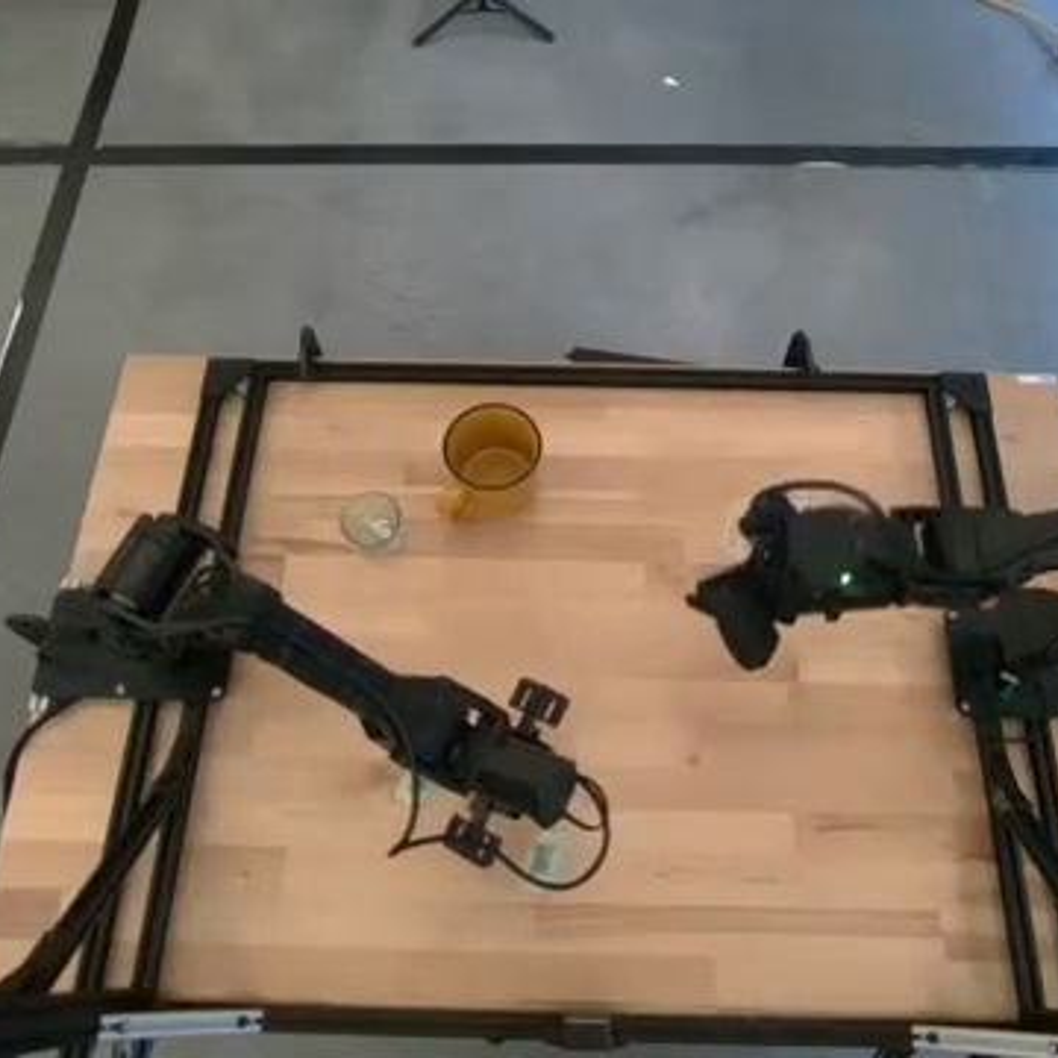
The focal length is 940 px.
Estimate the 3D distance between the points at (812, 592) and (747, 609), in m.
0.07
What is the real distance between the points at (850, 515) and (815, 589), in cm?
10.3
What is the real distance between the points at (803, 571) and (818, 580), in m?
0.01
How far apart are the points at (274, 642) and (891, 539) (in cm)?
47.2
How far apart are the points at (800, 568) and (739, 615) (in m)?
0.07
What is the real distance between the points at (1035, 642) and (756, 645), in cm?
31.1
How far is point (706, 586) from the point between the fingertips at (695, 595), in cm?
1.5
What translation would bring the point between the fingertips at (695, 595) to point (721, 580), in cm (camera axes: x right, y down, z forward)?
2.5, -1.5, -0.6
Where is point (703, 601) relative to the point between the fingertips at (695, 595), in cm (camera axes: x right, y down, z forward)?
0.4, 0.3, -3.1
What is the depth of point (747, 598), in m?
0.79
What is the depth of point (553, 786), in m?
0.80
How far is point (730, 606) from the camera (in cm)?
78.0
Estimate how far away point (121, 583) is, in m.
0.68
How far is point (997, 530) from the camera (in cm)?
72.9
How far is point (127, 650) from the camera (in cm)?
91.5
